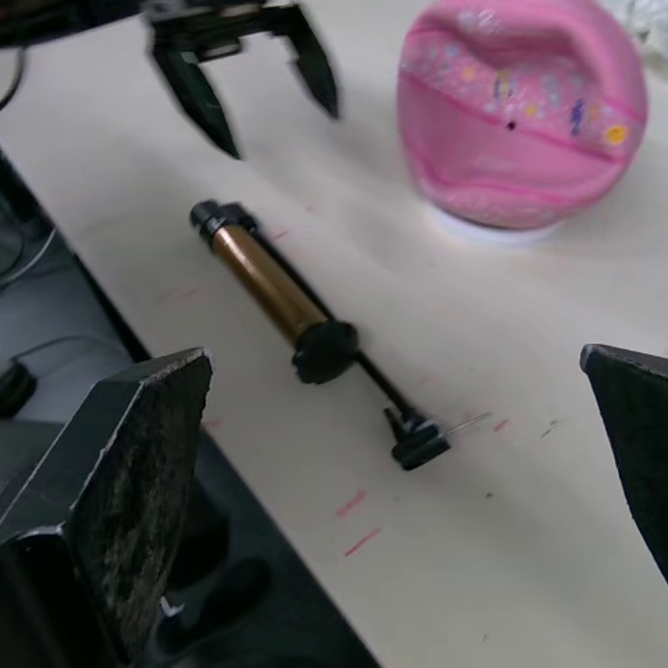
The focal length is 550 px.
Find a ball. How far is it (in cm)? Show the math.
Pixel: (523, 105)
Edge pixels: (397, 115), (647, 115)
Apparent size = 647 - 397 = 250 px
Actual size ≈ 16.7 cm
Distance from the camera = focal length * actual size / apparent size = 550 * 16.7 / 250 = 36.7 cm
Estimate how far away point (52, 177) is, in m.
0.515
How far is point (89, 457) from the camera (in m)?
0.062
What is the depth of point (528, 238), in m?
0.408
